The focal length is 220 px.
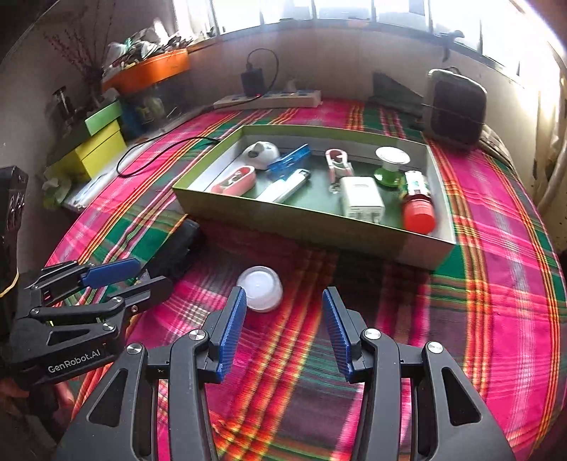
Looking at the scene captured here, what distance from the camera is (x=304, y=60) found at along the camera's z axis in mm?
401

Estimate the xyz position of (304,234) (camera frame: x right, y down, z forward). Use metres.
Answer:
(0.017, -0.002, 0.166)

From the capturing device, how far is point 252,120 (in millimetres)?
381

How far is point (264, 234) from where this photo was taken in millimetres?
182

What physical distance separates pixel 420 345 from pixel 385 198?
0.453ft

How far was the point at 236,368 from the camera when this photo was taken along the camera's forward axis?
0.116m

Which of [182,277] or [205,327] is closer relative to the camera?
[205,327]

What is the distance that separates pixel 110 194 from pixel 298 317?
0.365 m

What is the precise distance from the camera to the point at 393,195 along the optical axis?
19.5 centimetres

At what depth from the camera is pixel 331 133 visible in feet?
0.766

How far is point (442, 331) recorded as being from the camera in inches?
4.31

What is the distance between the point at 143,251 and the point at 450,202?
1.077 feet

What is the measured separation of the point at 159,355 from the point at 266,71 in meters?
0.614

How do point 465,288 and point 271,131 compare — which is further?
point 271,131

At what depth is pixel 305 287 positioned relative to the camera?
0.149 metres

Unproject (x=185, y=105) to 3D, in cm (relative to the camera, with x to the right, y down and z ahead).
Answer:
(-30.2, -41.4, 53.9)

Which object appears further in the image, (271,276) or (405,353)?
(271,276)
